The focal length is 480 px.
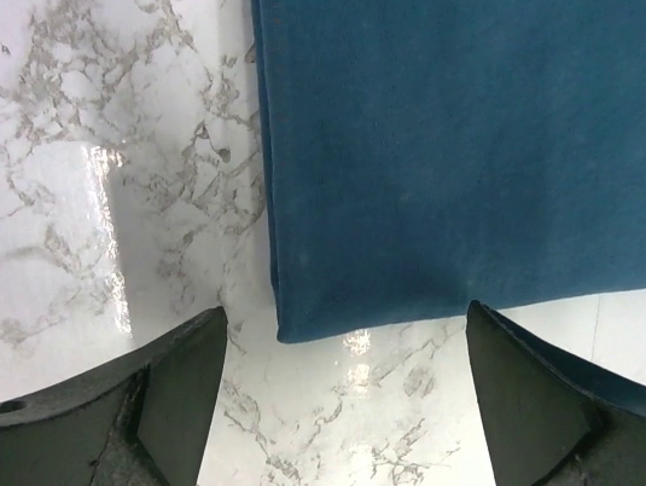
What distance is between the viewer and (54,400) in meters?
0.079

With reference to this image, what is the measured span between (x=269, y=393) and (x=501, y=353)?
8.5cm

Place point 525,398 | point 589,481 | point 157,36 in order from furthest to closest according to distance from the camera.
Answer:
point 157,36, point 525,398, point 589,481

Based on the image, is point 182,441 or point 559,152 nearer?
point 182,441

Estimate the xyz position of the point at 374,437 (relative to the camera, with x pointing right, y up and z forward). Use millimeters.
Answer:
(20, -74, 178)

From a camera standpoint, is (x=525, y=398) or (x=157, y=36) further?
(x=157, y=36)

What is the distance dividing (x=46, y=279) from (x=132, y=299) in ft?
0.078

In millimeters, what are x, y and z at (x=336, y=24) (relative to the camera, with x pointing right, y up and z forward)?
(4, 61, 135)

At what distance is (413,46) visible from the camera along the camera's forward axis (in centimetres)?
14.1

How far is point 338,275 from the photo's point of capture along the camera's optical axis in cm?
15.2

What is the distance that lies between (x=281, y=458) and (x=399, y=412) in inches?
1.84

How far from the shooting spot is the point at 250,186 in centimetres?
14.7

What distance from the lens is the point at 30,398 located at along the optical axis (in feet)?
0.267

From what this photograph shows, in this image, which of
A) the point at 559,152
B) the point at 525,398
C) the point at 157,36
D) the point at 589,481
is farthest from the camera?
the point at 559,152

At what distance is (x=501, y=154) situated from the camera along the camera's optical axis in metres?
0.152

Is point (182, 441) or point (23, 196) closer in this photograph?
point (182, 441)

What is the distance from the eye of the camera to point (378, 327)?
0.167 metres

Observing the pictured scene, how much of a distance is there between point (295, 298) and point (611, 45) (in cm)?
13.1

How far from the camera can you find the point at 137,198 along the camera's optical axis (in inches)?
5.55

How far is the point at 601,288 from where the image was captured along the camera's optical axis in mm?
169

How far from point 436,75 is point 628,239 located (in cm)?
9.3

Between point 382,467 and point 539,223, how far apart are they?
4.35 inches

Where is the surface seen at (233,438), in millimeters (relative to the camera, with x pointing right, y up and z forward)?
(-31, -69, 165)
